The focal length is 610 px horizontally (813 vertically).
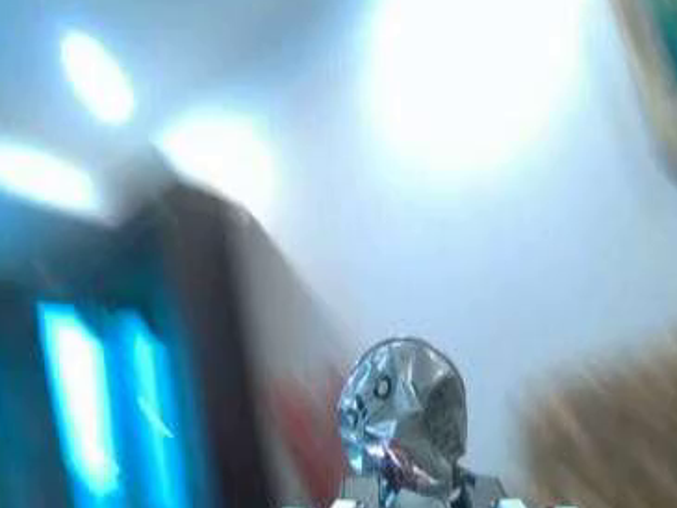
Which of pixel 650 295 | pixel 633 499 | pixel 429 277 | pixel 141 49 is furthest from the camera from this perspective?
pixel 141 49

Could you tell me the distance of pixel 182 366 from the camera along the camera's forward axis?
2285 millimetres

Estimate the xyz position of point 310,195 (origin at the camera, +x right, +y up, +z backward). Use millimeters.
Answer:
(-113, 182, -2542)

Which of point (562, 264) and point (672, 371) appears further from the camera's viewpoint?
point (562, 264)

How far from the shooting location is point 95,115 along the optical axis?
284.1 cm

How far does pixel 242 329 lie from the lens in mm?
2593

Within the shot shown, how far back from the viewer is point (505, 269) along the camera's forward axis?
6.803ft

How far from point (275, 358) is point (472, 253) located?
910 mm

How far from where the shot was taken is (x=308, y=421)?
7.433 feet

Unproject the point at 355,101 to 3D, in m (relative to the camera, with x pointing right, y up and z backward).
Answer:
(0.071, 0.465, -2.481)

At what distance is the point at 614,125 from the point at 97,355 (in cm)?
222.6

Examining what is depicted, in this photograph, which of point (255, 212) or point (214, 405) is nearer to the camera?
point (214, 405)

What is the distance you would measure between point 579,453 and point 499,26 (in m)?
1.186

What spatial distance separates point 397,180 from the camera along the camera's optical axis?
2336mm

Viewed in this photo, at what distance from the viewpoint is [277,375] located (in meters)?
2.515

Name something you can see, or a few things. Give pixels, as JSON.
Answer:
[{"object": "crumpled whitish wad", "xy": [403, 406]}]

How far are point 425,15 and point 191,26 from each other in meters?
0.951

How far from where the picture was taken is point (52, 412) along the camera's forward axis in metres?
2.788
